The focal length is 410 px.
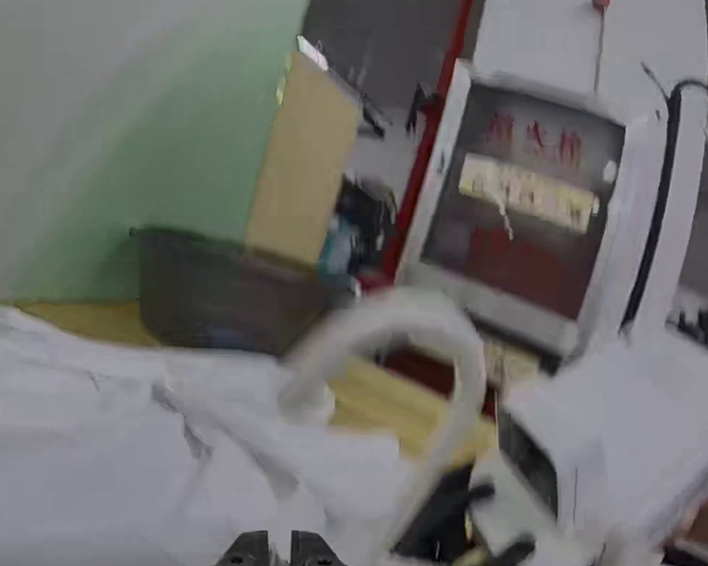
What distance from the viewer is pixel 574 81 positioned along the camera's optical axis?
4.754 ft

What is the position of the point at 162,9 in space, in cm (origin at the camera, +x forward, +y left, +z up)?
(59.0, 30.4, 50.4)

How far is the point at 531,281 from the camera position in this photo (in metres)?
1.299

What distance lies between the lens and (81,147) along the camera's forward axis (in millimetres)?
542

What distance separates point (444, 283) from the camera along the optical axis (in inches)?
55.64

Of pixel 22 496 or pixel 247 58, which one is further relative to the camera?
pixel 247 58

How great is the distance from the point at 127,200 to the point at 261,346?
36.1 centimetres

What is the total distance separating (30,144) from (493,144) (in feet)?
4.355

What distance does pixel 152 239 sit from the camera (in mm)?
546

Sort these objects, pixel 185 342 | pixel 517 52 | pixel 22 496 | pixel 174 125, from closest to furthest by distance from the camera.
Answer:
pixel 22 496 < pixel 185 342 < pixel 174 125 < pixel 517 52

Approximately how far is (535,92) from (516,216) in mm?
459

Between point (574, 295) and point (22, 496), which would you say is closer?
point (22, 496)

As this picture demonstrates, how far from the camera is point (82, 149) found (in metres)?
0.546

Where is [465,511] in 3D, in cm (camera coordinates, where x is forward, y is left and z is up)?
(16.7, -5.5, -10.1)

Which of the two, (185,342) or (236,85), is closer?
(185,342)

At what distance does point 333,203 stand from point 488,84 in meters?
0.729

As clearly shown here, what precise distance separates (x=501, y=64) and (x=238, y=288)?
1.623 meters

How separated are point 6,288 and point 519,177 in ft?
4.637

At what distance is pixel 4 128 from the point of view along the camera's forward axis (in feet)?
1.383

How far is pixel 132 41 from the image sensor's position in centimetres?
56.4

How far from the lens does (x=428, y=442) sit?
53.7cm

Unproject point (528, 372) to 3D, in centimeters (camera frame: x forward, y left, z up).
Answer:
(127.9, -57.7, -26.9)

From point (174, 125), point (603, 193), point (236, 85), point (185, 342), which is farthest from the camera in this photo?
point (603, 193)
